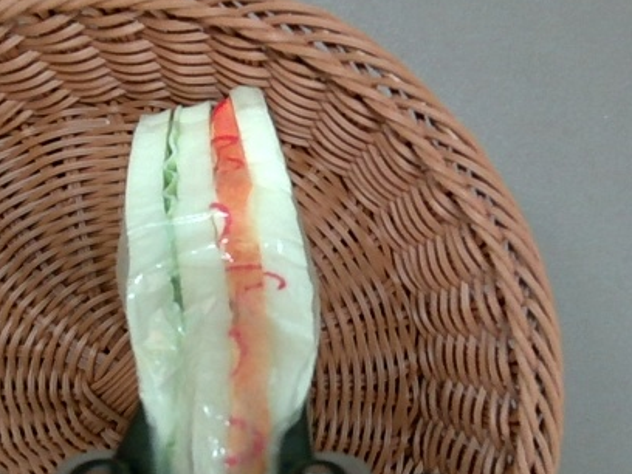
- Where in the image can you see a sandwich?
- x=222, y=321
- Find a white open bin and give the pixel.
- Can't see any white open bin.
